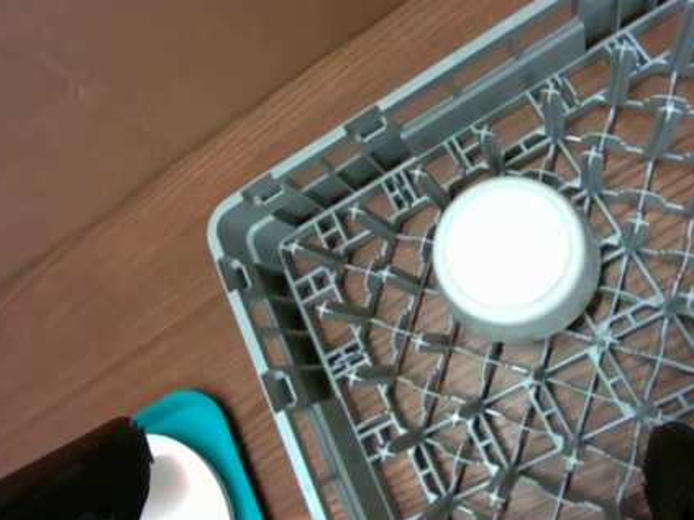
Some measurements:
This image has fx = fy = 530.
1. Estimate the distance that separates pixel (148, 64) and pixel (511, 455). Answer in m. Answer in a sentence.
The vector from pixel (148, 64) to pixel (511, 455) has a length of 0.433 metres.
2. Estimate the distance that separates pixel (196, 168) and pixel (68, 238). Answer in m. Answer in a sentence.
The vector from pixel (196, 168) to pixel (68, 238) has a length of 0.181 metres.
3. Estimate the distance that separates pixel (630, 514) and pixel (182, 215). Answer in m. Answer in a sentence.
The vector from pixel (630, 514) to pixel (182, 215) has a length of 0.480 metres.
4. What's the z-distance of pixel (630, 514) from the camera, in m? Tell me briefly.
The camera depth at pixel (630, 514) is 0.352 metres.
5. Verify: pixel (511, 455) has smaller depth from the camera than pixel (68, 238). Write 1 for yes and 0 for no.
1
